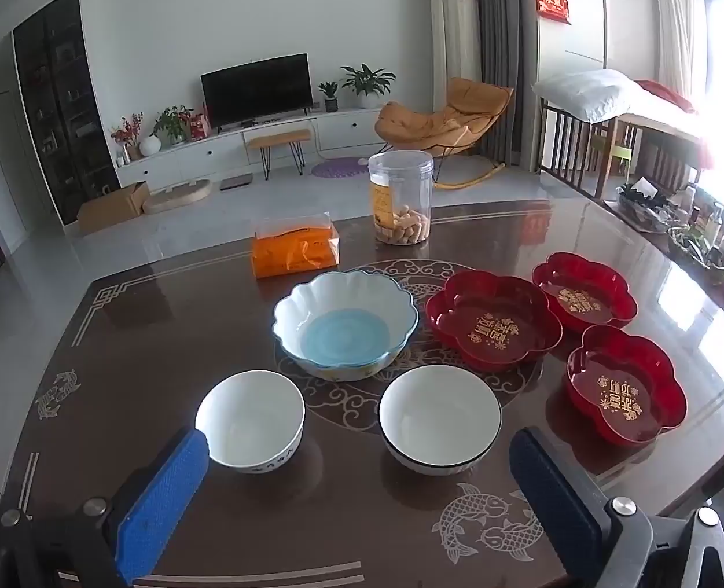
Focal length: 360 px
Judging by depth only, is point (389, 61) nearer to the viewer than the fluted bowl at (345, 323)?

no

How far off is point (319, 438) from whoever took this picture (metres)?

Around 0.349 metres.

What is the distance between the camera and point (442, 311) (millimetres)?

Around 471 millimetres.

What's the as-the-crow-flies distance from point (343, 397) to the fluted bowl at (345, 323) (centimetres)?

11.5 centimetres or so.

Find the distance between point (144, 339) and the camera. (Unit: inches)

It's 19.4 inches away.

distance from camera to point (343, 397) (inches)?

I'd estimate 15.4 inches.

